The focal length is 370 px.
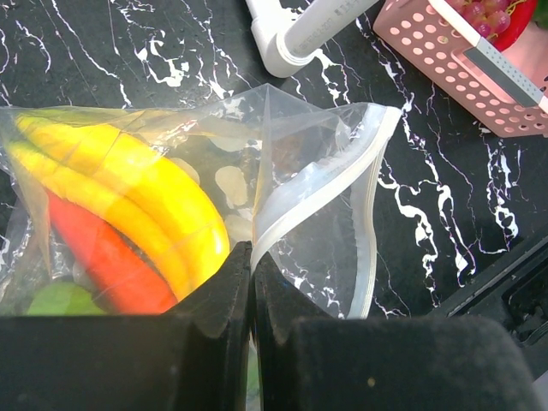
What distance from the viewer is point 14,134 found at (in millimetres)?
250

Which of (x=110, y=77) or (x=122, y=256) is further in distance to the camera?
(x=110, y=77)

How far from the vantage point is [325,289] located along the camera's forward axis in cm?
34.7

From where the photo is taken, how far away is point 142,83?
29.0 cm

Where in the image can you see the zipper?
(320, 192)

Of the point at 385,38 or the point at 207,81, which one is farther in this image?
the point at 385,38

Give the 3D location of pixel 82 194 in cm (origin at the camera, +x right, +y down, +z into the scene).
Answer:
(-12.4, -0.7, 23.3)

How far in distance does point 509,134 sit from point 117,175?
38.2cm

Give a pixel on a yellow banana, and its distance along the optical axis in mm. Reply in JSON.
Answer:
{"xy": [133, 187], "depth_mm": 228}

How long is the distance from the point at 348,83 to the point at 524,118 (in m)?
0.17

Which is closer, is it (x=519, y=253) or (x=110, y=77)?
(x=110, y=77)

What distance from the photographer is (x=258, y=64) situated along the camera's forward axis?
12.65 inches

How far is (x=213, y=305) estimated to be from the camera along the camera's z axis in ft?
0.28

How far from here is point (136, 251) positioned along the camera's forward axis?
0.810 ft

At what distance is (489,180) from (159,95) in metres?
0.35

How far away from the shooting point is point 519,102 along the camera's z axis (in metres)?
0.32

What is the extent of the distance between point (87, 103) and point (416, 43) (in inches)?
11.14

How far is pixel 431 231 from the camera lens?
0.39m

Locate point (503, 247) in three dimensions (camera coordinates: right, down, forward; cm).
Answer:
(25.5, 4.6, 42.1)
